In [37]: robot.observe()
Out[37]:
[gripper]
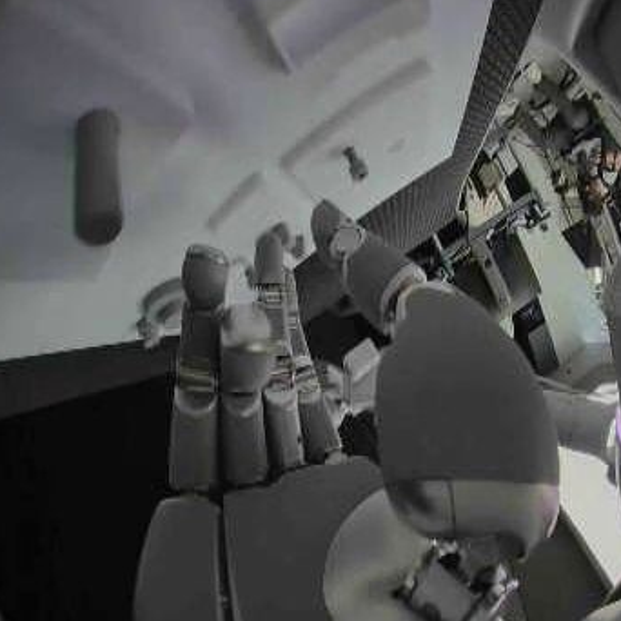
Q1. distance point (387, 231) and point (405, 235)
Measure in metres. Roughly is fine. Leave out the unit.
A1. 0.11

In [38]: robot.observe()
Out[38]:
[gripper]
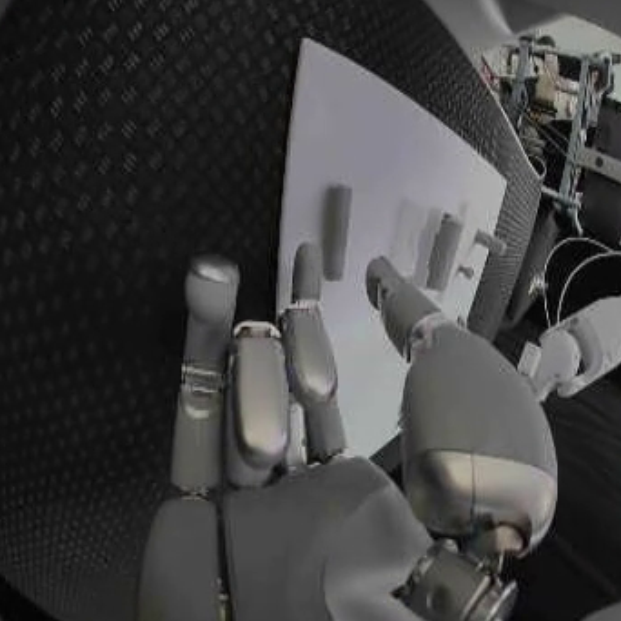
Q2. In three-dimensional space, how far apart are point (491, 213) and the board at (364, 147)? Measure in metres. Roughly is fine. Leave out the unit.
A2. 0.28

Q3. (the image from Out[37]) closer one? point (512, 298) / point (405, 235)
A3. point (405, 235)

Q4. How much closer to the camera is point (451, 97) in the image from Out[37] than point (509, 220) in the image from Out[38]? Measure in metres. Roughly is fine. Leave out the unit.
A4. 0.22

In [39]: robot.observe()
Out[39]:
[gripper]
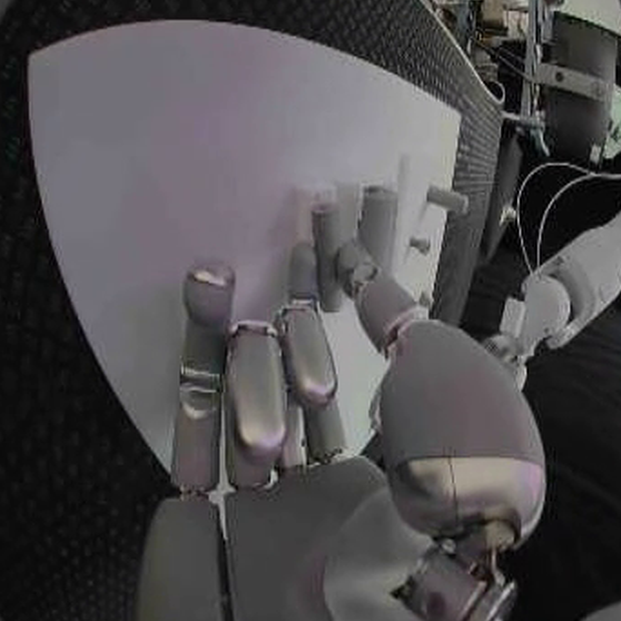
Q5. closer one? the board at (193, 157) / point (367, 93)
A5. board at (193, 157)

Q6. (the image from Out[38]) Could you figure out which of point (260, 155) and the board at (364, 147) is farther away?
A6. board at (364, 147)

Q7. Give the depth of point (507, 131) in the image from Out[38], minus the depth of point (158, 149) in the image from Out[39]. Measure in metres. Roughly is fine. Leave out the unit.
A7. 0.18

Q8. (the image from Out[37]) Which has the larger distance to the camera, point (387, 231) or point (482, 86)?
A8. point (387, 231)

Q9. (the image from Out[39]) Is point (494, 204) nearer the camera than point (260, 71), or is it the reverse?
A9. point (260, 71)

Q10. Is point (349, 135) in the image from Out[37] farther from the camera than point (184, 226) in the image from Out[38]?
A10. Yes.

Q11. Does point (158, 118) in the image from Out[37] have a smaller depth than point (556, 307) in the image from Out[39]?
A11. Yes.

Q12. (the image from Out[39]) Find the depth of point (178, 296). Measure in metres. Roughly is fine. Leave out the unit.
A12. 0.10

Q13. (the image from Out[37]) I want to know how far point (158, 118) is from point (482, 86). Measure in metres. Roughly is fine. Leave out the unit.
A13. 0.25

